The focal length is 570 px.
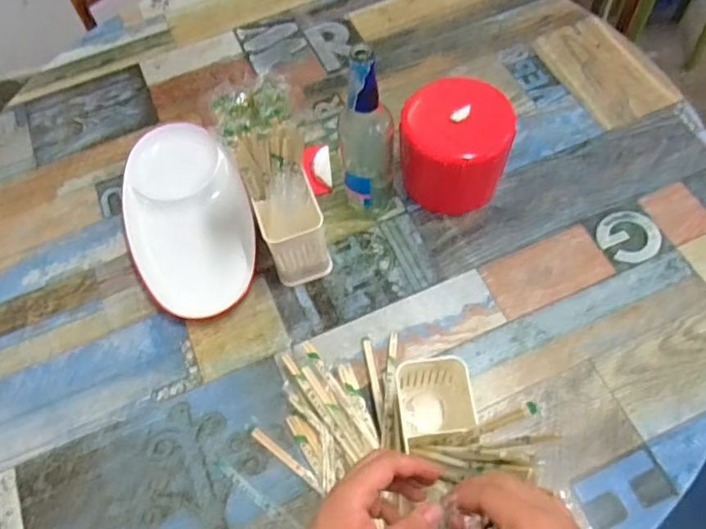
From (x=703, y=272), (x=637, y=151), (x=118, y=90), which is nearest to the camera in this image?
(x=703, y=272)

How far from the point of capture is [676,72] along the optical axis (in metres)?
1.839

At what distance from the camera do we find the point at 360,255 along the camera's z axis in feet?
2.600

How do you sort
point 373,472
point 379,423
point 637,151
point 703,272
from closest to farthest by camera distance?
point 373,472
point 379,423
point 703,272
point 637,151

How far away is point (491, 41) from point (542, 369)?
0.569 m

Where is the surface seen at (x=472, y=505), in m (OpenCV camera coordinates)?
(0.086, 0.175, 0.412)

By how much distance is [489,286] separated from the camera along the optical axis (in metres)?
0.758

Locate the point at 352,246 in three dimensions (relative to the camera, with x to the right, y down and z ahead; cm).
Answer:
(-0.1, -2.6, 79.8)

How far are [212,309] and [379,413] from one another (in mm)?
256

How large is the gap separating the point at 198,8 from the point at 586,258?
789 millimetres

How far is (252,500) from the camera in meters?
0.654

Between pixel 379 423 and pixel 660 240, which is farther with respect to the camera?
pixel 660 240

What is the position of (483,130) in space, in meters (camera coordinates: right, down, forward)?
(0.168, -0.172, 0.732)

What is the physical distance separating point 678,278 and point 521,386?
25.9cm

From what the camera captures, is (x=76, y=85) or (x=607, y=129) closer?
(x=607, y=129)

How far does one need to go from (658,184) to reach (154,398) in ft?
2.449

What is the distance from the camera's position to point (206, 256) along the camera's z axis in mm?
785

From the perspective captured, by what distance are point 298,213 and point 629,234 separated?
452 millimetres

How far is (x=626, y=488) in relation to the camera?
638 mm

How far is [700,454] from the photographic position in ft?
2.135

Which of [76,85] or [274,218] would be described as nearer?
[274,218]

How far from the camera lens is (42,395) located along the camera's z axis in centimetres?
72.4

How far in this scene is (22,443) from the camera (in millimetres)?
701
